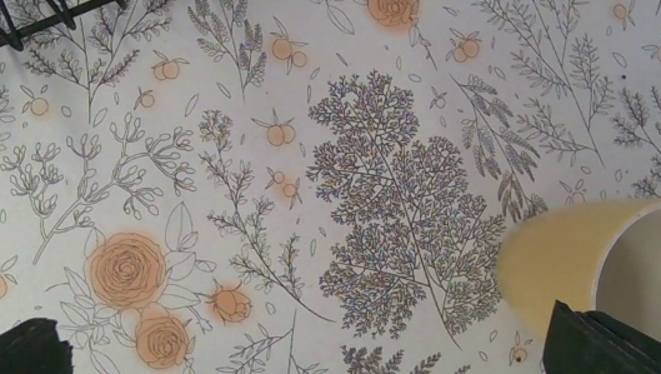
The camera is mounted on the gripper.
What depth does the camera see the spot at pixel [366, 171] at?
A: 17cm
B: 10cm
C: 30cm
C
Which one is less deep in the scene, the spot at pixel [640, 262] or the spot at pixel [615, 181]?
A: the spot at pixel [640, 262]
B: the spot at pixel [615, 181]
A
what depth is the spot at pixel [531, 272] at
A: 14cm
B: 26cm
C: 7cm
B
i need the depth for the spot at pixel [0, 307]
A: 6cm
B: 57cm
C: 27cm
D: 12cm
C
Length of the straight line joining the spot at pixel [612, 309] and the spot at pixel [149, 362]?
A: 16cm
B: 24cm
B
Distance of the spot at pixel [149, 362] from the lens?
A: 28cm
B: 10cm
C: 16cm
A
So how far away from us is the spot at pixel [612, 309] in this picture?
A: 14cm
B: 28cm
B
